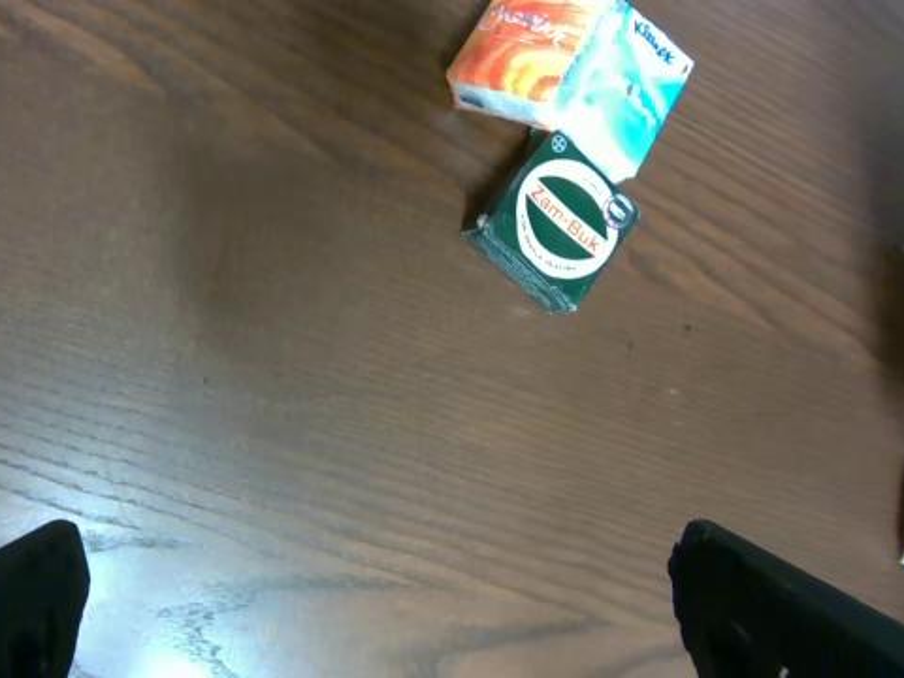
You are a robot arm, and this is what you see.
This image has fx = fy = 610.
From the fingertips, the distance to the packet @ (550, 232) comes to 8.8 inches.
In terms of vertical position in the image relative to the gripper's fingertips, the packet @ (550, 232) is further up.
